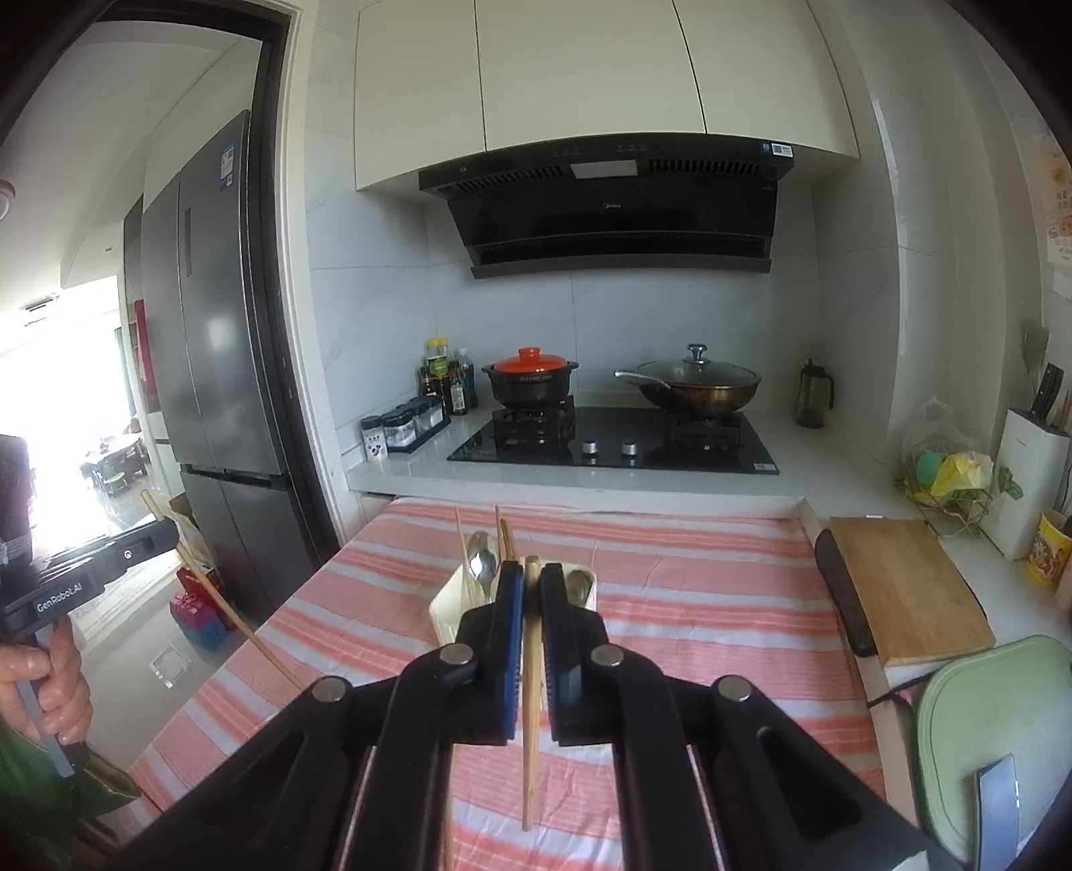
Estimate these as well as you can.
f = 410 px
Estimate the distance between the camera and the red-lidded pot. In m, please. Round it. Just the number.
0.98
Looking at the red-lidded pot, how wide is it, in m? Round it. Just the number.
0.20
depth from camera for the pink striped cloth
In m, please. Round it. Just the number.
0.53
Estimate, in the real 3D scene, the distance from the red-lidded pot seen at <534, 379> to the pink striped cloth seen at <709, 597>. In m, please. Round it. Just the number.
0.64
what depth is the fridge at
In m, please. Round it. Just the number.
0.94
